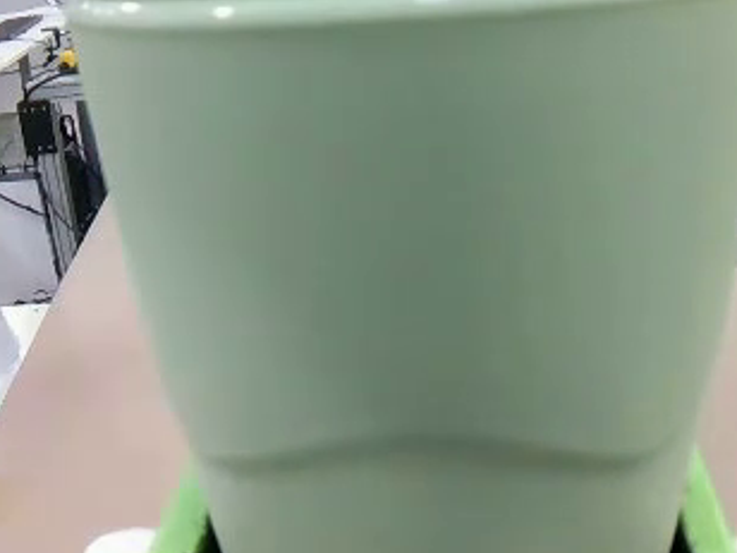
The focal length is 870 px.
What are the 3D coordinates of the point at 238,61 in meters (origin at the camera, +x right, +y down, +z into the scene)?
(-0.010, -0.016, 0.061)

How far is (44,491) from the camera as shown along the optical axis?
506 mm

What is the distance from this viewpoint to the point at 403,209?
65 millimetres

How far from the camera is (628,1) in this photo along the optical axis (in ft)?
0.189

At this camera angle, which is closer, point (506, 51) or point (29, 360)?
point (506, 51)

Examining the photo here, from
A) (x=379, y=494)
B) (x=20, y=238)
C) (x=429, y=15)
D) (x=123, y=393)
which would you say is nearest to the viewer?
(x=429, y=15)

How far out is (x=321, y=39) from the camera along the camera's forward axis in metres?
0.058

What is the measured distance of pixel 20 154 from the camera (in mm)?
2507

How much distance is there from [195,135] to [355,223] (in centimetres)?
1.5

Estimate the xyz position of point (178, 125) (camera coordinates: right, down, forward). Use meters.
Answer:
(-0.015, -0.012, 0.067)

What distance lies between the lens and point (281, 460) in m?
0.084

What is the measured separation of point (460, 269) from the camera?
6.7 cm

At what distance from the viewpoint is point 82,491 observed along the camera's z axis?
1.660 feet

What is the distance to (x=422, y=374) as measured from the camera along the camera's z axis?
7.3 cm

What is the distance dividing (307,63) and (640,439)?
5.2cm

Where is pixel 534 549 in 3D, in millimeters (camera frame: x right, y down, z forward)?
(17, 29, 87)

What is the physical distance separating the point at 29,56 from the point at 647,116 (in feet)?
8.698

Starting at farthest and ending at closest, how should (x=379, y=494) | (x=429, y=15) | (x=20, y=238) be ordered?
(x=20, y=238) → (x=379, y=494) → (x=429, y=15)

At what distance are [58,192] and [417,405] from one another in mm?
2619

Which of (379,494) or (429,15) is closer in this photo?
(429,15)

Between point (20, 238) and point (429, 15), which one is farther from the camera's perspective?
point (20, 238)
